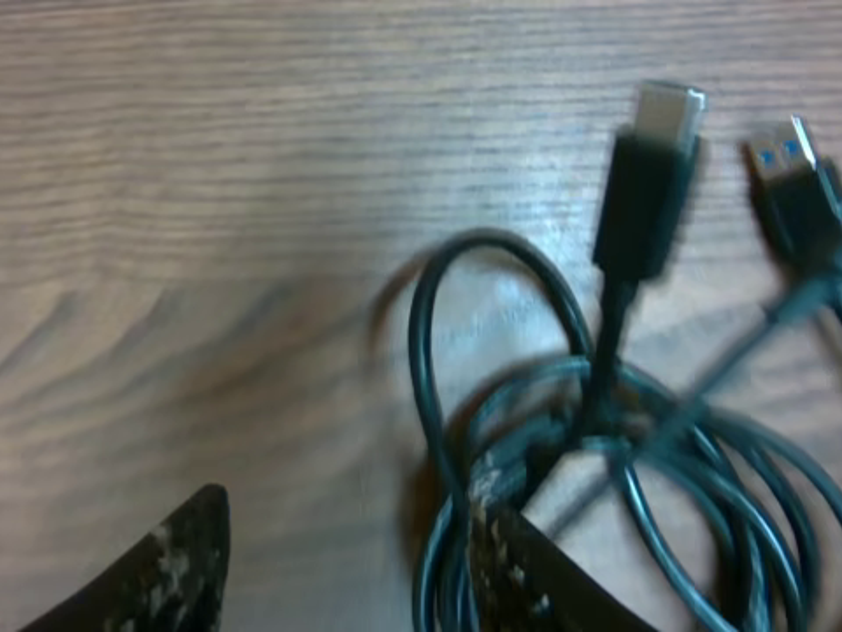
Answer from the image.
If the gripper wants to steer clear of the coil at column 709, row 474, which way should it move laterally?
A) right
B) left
B
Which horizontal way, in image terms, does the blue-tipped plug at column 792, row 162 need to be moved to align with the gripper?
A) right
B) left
B
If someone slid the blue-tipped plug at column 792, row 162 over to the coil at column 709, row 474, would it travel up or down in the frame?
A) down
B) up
A
